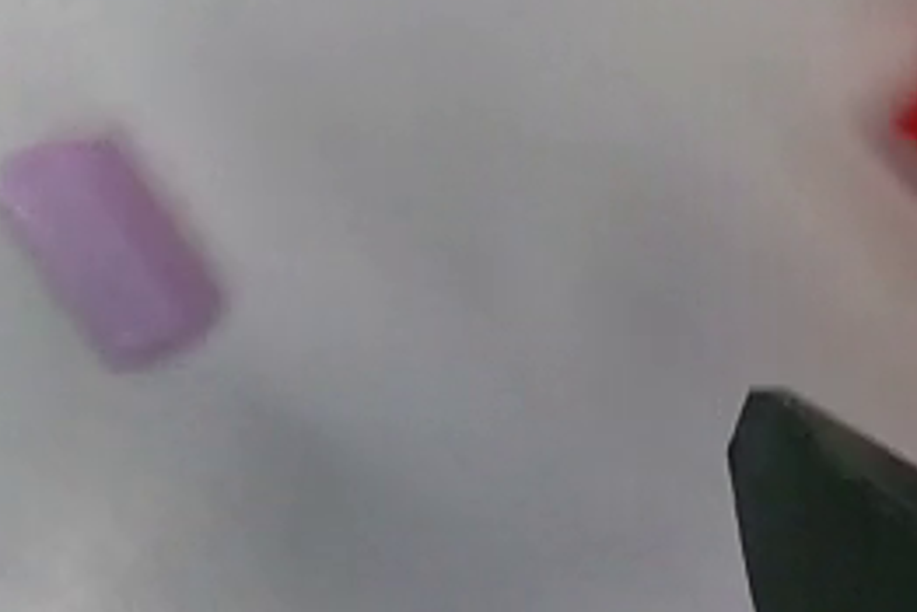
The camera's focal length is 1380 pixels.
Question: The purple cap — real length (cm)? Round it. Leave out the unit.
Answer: 5

